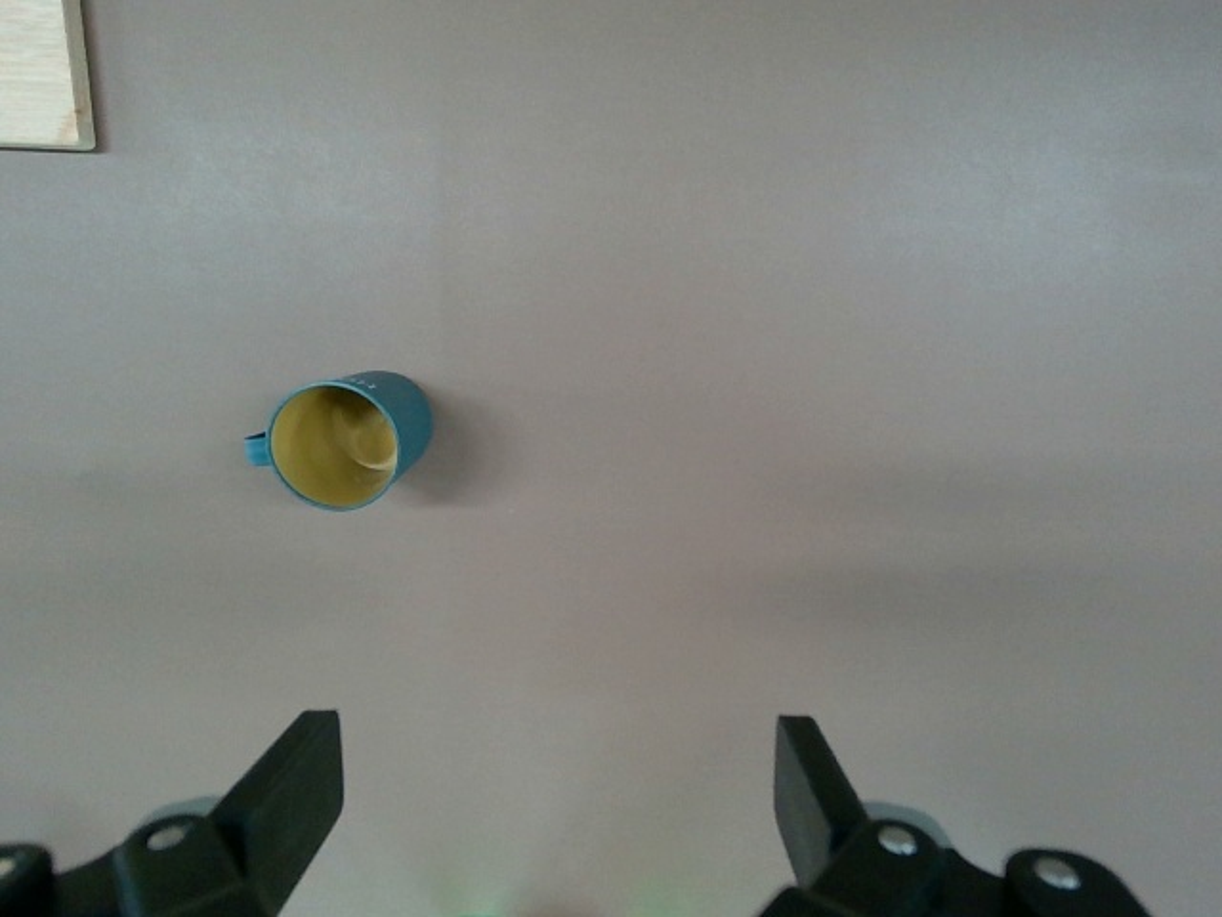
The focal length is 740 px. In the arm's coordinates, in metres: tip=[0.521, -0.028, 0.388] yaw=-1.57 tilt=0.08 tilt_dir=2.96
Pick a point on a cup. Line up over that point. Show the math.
Cup: pixel (340, 438)
Where the gripper would land: (603, 438)
Error right in the image ≈ -0.194 m
Error up in the image ≈ 0.002 m
Image right, in the arm's axes = (cos(yaw), sin(yaw)) = (cos(-1.57), sin(-1.57)) = (0.001, -1.000)
Image up, in the arm's axes = (-sin(yaw), cos(yaw)) = (1.000, 0.001)
Move = error right × image right + error up × image up = -0.194 × (0.001, -1.000) + 0.002 × (1.000, 0.001) = (0.002, 0.194) m
Goal = tip + move = (0.521, -0.028) + (0.002, 0.194) = (0.523, 0.166) m
Distance to move = √(0.002² + 0.194²) = 0.194 m
Already lined up (within 0.02 m)? 0.194 ≥ 0.02, so no
